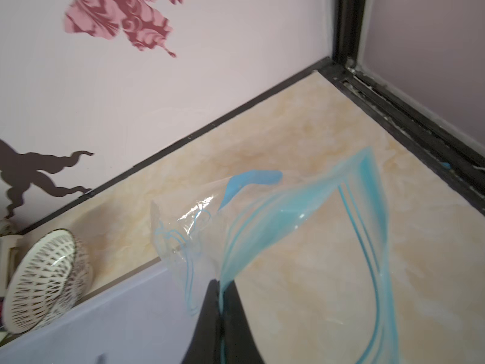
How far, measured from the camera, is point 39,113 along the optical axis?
29.4 centimetres

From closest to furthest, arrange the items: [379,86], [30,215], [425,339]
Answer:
[425,339] < [379,86] < [30,215]

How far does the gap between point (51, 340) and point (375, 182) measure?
0.453 m

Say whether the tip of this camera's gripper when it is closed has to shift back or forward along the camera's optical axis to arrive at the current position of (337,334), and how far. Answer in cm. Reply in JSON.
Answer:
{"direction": "forward", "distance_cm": 9.2}

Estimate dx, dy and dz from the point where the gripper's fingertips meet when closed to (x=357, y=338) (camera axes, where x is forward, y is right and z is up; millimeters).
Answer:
(88, 103, -73)

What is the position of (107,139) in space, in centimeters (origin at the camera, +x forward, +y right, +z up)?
(36.2, -25.8, 7.4)

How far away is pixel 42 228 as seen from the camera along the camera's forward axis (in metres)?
0.385

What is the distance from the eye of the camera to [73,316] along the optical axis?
0.265m

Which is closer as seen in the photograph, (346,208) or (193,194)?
(346,208)

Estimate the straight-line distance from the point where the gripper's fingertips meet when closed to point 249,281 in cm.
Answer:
14.3

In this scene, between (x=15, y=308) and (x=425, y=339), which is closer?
(x=425, y=339)

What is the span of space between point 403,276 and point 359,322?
5.5 cm

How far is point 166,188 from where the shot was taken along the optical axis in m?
0.335

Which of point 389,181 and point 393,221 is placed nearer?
point 393,221

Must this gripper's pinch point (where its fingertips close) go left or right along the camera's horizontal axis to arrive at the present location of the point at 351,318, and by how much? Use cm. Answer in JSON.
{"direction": "right", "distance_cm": 10.3}

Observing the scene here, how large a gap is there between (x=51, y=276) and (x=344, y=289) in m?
0.394

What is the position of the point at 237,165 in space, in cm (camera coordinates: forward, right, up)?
(31.3, -1.0, 2.4)

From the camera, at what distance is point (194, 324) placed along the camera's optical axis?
0.221m

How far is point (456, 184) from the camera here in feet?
0.735

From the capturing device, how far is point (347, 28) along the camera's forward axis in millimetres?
349

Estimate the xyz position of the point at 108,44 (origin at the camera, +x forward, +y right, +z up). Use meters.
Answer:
(0.270, -0.193, 0.184)

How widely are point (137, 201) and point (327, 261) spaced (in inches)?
11.82

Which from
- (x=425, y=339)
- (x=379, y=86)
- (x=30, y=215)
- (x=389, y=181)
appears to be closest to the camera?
(x=425, y=339)

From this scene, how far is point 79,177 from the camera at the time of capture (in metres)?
0.392

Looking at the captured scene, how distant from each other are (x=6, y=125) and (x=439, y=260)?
0.573 m

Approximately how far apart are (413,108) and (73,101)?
20.03 inches

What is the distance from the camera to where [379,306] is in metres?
0.190
